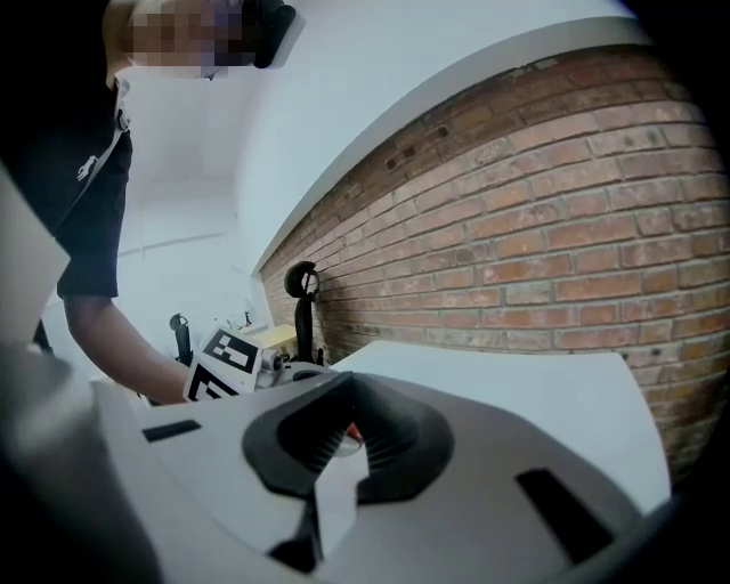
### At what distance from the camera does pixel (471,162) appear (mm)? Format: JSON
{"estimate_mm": 326}

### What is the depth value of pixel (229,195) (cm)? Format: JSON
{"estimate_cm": 195}

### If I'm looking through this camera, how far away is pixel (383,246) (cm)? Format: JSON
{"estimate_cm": 59}

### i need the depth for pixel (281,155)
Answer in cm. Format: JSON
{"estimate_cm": 73}

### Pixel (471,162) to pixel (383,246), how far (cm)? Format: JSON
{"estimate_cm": 37}

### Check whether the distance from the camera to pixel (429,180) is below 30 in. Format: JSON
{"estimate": true}

